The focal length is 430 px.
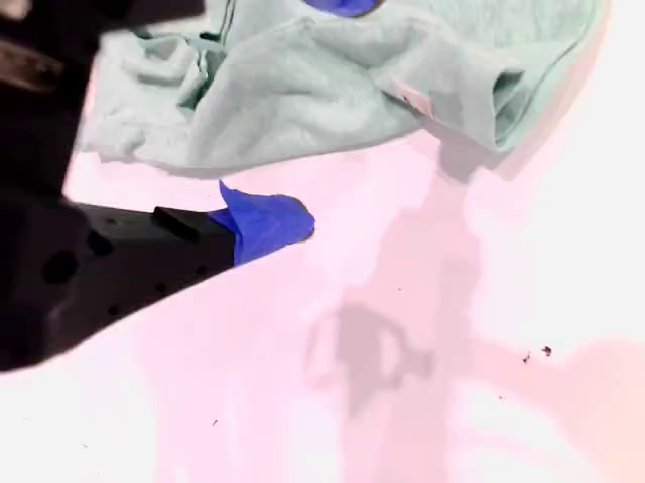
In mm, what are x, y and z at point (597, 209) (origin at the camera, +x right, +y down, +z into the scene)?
(76, -8, 133)

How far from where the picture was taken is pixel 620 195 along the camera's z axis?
0.130 meters

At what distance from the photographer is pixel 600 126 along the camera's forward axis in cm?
13.4

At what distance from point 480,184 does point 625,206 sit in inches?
1.68

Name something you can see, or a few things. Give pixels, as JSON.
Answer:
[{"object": "tshirt", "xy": [333, 81]}]

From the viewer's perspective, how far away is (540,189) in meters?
0.142

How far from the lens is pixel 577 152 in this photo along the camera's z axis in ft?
0.448

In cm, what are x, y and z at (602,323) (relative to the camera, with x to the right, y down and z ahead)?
(7.7, 3.0, 13.2)

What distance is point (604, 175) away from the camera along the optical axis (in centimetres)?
13.3

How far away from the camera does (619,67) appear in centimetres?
13.2

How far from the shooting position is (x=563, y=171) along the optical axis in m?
0.138

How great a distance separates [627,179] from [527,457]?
100 mm

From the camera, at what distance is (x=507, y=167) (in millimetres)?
148

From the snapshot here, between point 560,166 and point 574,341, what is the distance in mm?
60

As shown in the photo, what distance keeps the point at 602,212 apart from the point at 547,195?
16 millimetres
